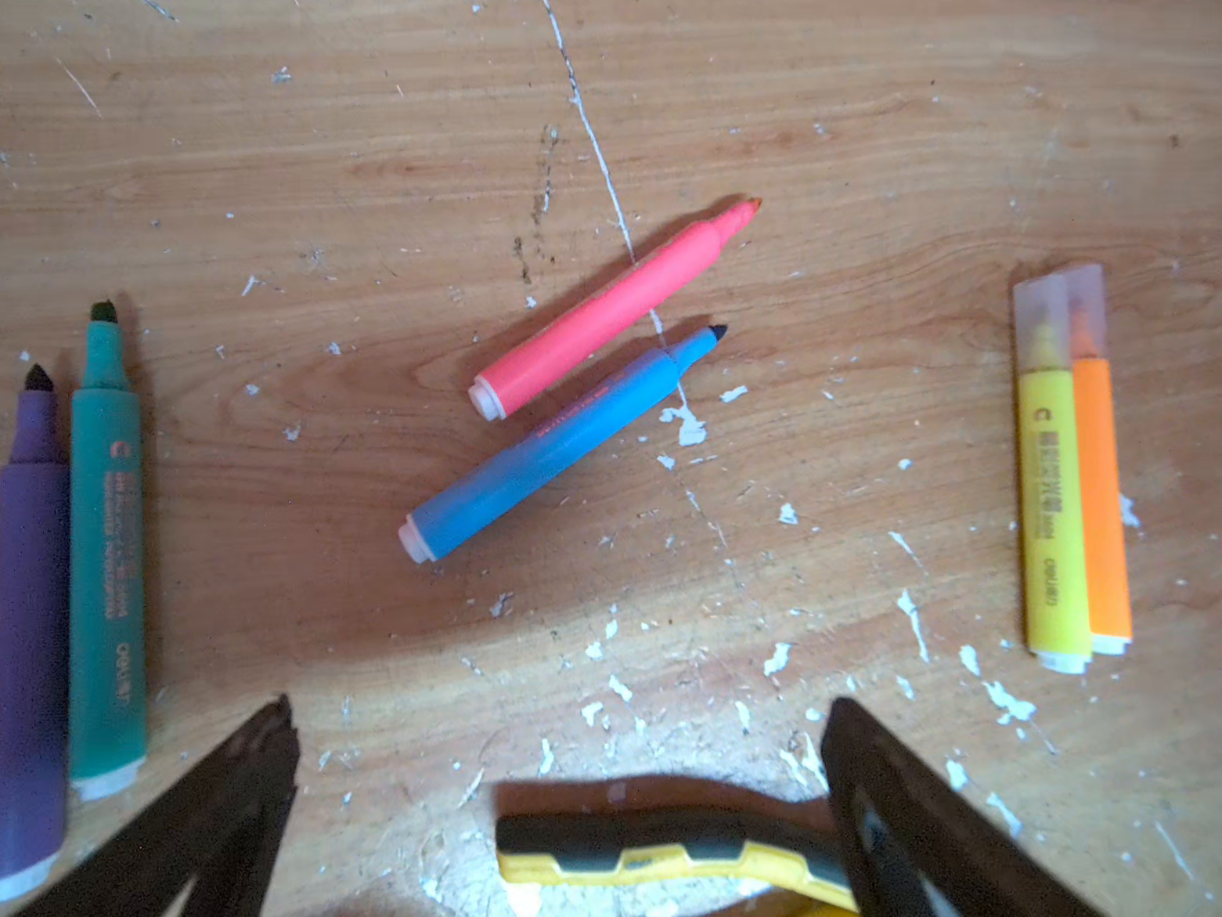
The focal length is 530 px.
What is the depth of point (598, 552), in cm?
17.1
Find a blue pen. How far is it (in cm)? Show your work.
Pixel: (510, 478)
Edges: (406, 550), (721, 325)
Span in the image = sqrt((721 - 406)^2 + (550 - 325)^2) = 387 px
True span: about 12.3 cm
Depth = focal length * true span / span in the image = 530 * 12.3 / 387 = 16.8 cm
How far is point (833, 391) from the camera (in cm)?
19.3
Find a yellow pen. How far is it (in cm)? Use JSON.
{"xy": [1057, 621], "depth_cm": 18.1}
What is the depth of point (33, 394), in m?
0.14
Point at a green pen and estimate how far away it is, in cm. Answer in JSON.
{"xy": [108, 687], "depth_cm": 13.5}
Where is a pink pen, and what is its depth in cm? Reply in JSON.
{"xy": [510, 383], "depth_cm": 16.2}
